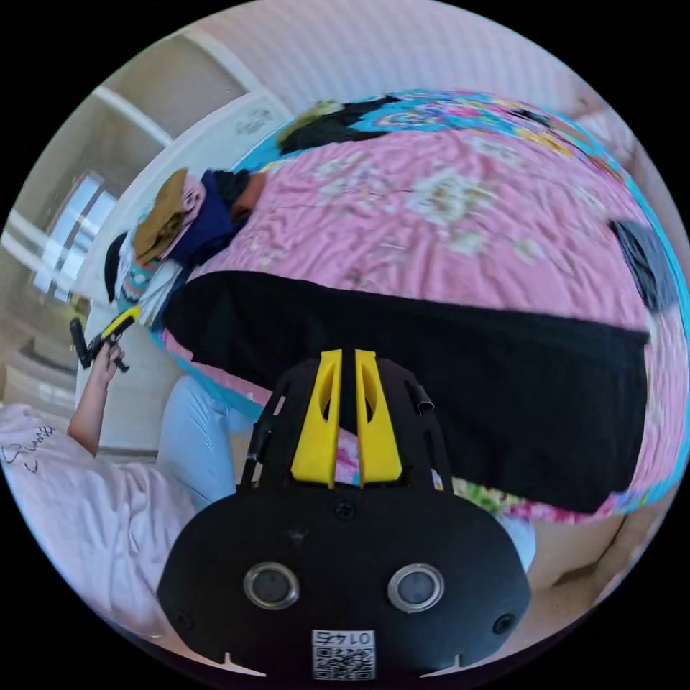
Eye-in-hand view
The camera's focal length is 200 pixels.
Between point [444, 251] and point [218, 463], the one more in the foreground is point [444, 251].
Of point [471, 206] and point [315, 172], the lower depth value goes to point [471, 206].
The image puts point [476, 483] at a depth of 217 mm.
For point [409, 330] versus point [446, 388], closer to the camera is point [446, 388].
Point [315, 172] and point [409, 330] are 564 mm apart.
